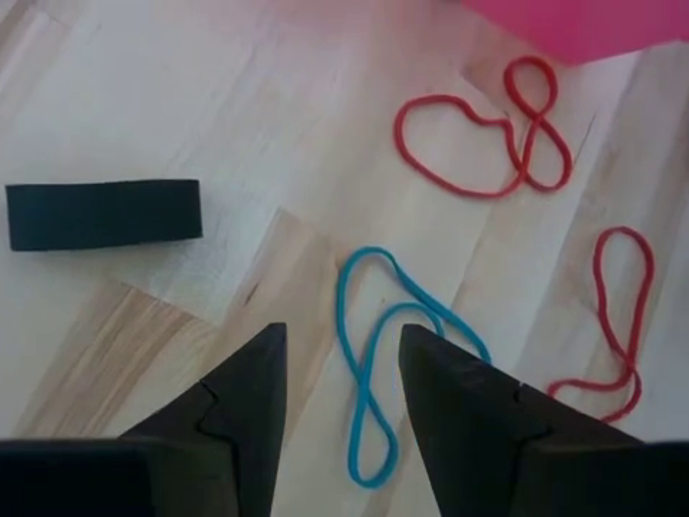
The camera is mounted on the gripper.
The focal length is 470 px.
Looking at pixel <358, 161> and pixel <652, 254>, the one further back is pixel <652, 254>.
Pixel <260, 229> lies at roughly 17 cm from the camera.
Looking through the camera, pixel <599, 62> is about 24 cm away.
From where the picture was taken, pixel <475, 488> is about 7 cm away.
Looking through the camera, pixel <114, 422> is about 15 cm away.
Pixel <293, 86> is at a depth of 17 cm.
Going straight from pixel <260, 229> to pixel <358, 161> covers 5 cm.
